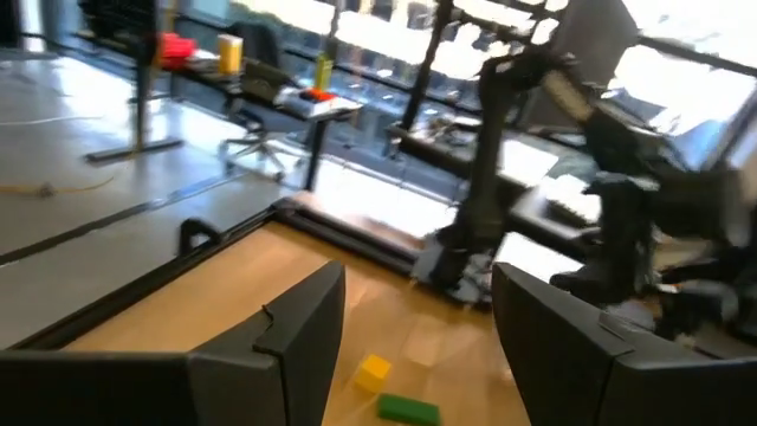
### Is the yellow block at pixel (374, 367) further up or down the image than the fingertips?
Down.

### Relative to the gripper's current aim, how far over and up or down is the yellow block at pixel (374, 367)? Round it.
Left: 0.02 metres, down: 0.29 metres.

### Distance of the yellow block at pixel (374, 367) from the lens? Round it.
0.48 metres.

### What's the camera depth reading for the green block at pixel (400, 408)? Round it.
0.45 metres.

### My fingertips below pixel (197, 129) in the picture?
Yes.

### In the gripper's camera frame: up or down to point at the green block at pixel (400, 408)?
Down.

